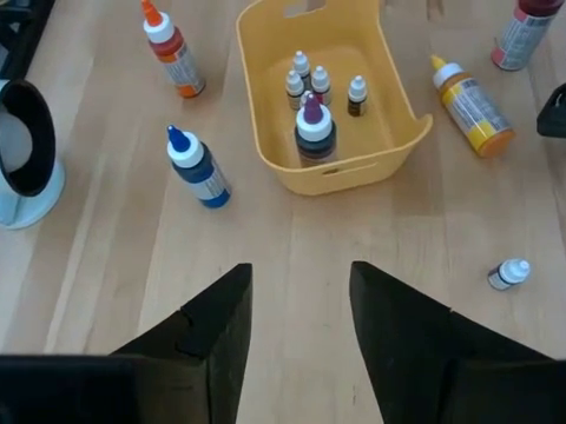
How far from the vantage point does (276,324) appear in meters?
0.340

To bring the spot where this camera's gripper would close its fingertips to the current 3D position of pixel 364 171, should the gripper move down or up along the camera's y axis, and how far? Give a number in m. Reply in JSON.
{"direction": "up", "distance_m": 0.055}

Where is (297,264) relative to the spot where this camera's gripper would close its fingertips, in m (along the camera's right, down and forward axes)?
(0.008, 0.029, 0.249)

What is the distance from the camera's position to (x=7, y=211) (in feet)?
1.331

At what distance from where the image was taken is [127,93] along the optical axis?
1.541 feet

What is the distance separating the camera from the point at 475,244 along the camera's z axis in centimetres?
34.5

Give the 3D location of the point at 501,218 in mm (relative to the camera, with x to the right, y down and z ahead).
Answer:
(197, 6, 350)

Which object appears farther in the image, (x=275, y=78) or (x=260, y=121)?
(x=275, y=78)

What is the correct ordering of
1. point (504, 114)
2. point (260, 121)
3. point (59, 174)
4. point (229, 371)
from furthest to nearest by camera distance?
point (59, 174), point (504, 114), point (260, 121), point (229, 371)

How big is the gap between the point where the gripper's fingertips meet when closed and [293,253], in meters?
0.254

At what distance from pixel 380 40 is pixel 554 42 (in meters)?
0.194

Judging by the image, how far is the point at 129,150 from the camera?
436mm

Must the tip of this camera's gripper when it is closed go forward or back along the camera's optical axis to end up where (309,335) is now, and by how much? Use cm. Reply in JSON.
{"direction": "forward", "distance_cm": 22.3}

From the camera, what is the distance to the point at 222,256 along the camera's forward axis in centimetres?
37.1

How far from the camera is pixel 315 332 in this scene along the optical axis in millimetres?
333

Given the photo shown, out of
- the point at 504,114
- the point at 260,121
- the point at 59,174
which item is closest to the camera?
the point at 260,121

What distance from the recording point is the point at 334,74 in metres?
0.432

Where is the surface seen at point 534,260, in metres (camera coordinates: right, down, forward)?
(0.215, 0.042, 0.333)

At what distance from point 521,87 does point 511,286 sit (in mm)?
210

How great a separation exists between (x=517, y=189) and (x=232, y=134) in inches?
11.31

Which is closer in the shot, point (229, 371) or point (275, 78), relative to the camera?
point (229, 371)

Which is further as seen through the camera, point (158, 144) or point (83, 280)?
point (158, 144)

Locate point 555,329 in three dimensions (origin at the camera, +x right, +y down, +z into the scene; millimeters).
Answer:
(218, 94, 311)

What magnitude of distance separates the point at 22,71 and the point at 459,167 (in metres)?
0.561

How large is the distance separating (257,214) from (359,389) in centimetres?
18.2

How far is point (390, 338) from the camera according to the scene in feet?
0.259

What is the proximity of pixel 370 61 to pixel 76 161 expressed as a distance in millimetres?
355
